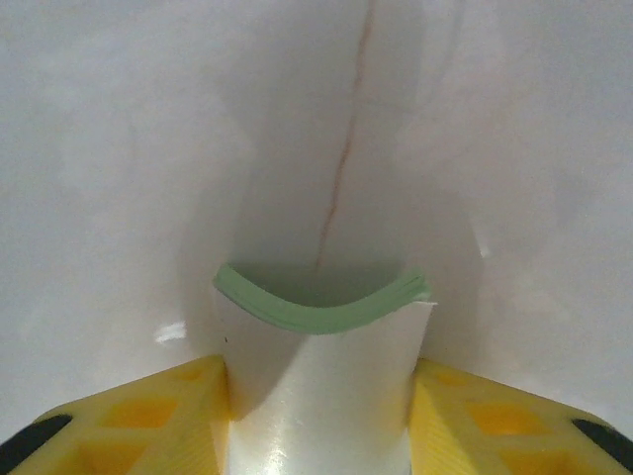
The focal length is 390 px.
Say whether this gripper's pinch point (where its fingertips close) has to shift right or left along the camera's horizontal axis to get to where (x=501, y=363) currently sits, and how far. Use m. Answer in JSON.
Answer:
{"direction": "right", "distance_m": 0.042}

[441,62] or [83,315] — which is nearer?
[441,62]

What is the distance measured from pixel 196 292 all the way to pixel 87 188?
0.03 metres

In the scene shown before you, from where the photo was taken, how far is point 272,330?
0.07m

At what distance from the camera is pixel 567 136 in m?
0.07

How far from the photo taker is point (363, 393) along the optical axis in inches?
3.00

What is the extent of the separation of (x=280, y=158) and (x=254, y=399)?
49mm

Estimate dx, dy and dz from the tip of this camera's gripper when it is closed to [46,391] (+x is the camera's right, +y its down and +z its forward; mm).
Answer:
(-70, 6, 4)

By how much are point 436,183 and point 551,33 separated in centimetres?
3.0

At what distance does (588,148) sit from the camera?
0.07m

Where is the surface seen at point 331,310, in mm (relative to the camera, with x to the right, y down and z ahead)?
(3, 14, 73)

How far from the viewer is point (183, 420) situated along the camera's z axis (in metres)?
0.06

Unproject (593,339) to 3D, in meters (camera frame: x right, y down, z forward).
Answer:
(0.063, 0.023, 0.086)

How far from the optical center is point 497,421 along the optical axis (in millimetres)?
72

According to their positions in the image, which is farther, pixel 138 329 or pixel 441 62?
pixel 138 329

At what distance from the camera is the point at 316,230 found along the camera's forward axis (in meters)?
0.08

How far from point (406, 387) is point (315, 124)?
0.188 ft

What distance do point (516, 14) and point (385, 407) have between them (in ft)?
0.25

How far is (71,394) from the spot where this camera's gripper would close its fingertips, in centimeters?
6.4

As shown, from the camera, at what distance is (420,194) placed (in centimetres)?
7.4

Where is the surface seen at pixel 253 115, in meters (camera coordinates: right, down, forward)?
(-0.011, -0.022, 0.070)

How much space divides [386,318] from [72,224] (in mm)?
66

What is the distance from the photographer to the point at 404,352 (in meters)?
0.08
